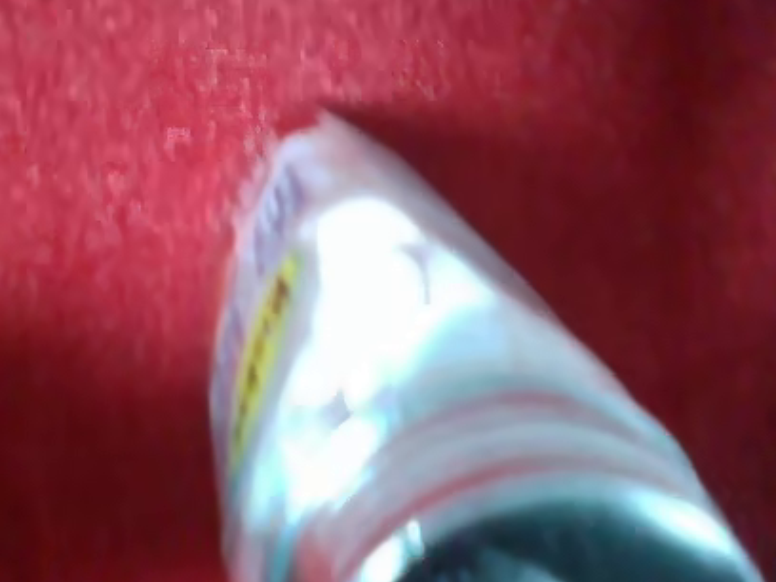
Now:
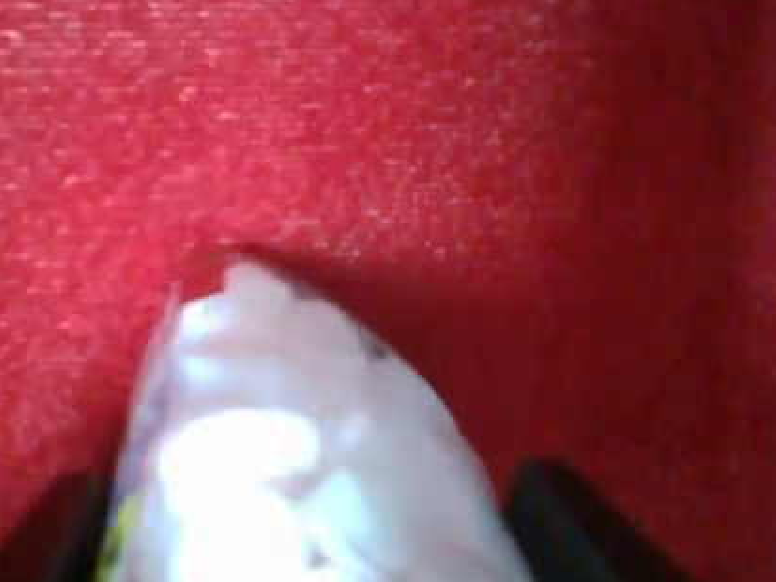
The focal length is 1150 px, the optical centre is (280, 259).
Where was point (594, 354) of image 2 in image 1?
[561, 183]
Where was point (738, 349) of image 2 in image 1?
[688, 179]
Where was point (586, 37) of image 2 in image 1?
out of view
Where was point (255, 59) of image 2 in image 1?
out of view
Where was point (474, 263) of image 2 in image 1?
[456, 101]
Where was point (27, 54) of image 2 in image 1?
out of view
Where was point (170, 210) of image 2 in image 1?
[193, 51]
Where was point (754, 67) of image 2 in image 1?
out of view
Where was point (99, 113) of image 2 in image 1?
out of view
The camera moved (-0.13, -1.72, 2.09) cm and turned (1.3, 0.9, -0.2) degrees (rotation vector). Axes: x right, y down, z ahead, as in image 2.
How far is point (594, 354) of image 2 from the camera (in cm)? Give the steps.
Same point in image 1: (561, 183)
Lens distortion: small
Without the rotation = (561, 183) rotated by (-1.3, -0.9, 0.2) degrees = (542, 210)
Disparity in y = 210 - 354 = -144 px
Pixels from centre = 210 - 259 = -49 px
Depth = (focal length * move down - pixels from centre * move ahead) / disparity = (1150 * (-1.72) - (-49) * 2.09) / (-144) = (-1978 - (-102.41)) / (-144) = -1875.59 / (-144) = 13.0 cm
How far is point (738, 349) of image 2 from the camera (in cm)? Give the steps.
Same point in image 1: (688, 179)
Lens distortion: small
Without the rotation = (688, 179) rotated by (-1.3, -0.9, 0.2) degrees = (667, 207)
Disparity in y = 207 - 349 = -142 px
Pixels from centre = 207 - 259 = -52 px
Depth = (focal length * move down - pixels from centre * move ahead) / disparity = (1150 * (-1.72) - (-52) * 2.09) / (-142) = (-1978 - (-108.68)) / (-142) = -1869.32 / (-142) = 13.2 cm
